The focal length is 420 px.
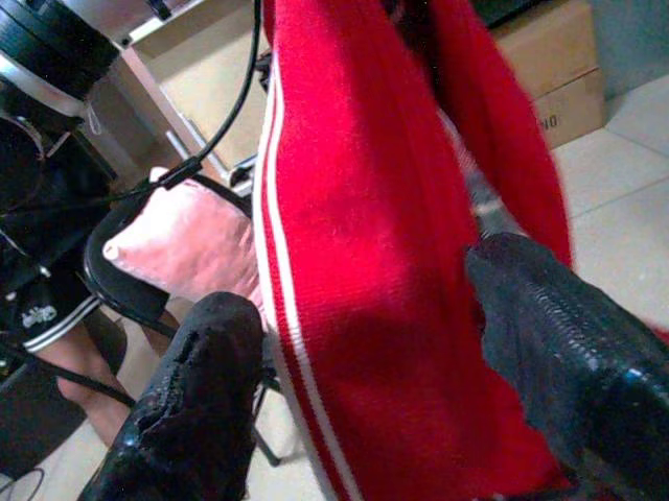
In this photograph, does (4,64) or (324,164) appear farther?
(4,64)

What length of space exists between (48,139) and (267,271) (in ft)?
0.782

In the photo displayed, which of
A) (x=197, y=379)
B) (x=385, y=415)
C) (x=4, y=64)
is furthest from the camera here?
(x=4, y=64)

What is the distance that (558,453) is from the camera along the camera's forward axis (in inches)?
2.62

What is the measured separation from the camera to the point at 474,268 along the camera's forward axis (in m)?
0.092

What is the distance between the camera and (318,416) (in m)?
0.096

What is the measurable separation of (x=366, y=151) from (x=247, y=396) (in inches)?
2.59

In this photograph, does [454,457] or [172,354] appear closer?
[172,354]

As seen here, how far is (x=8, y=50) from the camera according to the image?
23.7 cm

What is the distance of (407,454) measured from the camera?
9.5cm

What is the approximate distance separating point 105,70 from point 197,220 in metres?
0.569

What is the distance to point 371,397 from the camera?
96 mm

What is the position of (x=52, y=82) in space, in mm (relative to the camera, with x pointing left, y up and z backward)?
(168, 96, -250)

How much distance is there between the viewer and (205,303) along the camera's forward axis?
9.0 cm

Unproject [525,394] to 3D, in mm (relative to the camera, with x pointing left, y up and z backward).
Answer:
(-33, -26, -74)

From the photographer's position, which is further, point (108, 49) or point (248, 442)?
point (108, 49)

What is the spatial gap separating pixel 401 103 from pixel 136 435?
3.97 inches

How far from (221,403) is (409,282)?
0.166ft

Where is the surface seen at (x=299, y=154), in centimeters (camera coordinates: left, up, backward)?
(1.0, 2.4, -11.3)

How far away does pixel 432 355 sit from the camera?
9.9 cm

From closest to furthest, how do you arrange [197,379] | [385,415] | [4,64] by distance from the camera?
1. [197,379]
2. [385,415]
3. [4,64]

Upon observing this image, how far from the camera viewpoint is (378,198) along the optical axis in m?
0.107

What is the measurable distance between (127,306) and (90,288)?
78 millimetres
